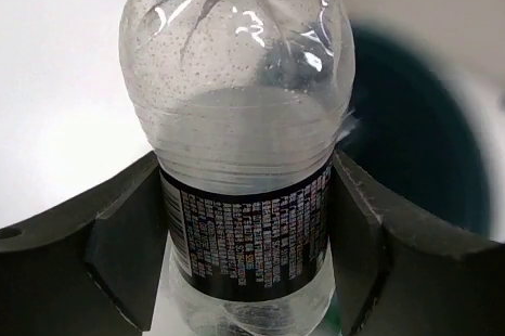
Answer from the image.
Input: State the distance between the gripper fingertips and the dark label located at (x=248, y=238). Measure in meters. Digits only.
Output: 0.037
